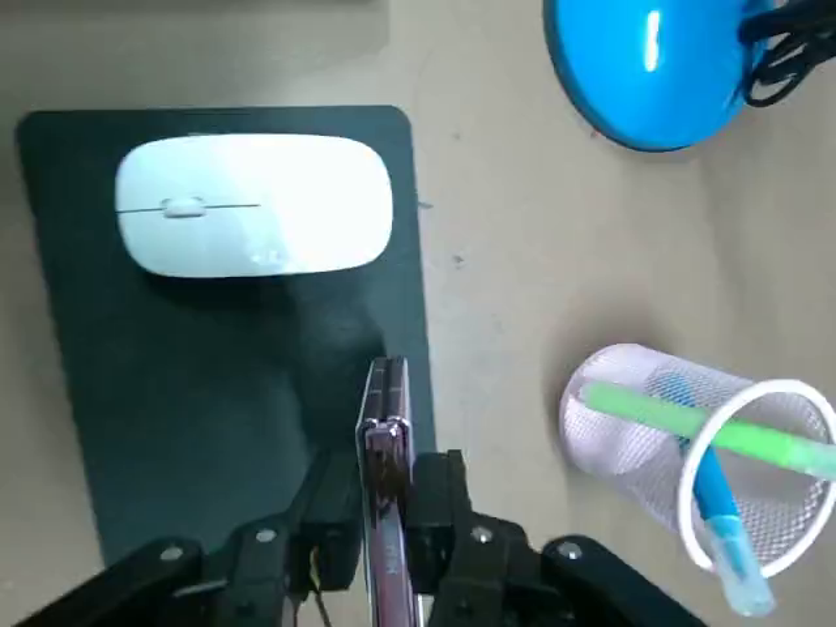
From the image, estimate how long the white oval mouse really is.
Answer: 11.2 cm.
need width of the white oval mouse
Answer: 5.7 cm.
